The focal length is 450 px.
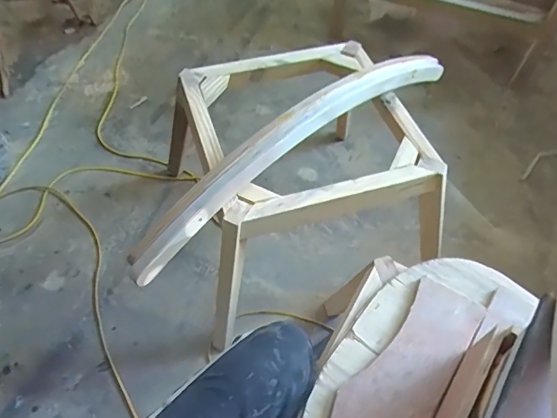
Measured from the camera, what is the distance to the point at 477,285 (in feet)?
2.35

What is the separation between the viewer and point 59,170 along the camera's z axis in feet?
4.61

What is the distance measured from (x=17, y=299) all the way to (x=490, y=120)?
5.114ft

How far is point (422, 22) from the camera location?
204.9 centimetres

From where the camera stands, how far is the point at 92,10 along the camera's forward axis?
2283 mm

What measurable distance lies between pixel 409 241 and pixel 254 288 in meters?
0.44

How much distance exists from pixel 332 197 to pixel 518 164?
966 mm

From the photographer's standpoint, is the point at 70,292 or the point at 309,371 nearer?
the point at 309,371

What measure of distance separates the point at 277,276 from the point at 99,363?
472 mm

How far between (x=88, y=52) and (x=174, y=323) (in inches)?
51.99

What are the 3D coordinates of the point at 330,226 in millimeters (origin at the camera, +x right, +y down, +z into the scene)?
(151, 51, 1307)

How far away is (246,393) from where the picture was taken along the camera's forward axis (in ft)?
1.59

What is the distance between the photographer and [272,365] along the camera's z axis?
1.658 feet

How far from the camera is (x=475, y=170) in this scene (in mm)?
1435

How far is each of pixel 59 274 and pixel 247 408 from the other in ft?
2.77

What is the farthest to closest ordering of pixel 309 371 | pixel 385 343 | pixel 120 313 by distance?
pixel 120 313 → pixel 385 343 → pixel 309 371

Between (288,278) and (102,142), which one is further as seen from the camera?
(102,142)

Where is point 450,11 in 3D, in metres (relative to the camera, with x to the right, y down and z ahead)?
(0.740, -0.849, 1.930)

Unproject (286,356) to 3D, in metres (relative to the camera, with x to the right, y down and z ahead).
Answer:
(0.009, 0.170, 0.518)

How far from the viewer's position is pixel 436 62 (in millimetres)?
1178

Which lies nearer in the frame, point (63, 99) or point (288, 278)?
point (288, 278)

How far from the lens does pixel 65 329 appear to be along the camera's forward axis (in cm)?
105.7

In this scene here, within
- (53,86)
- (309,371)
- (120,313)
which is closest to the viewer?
(309,371)
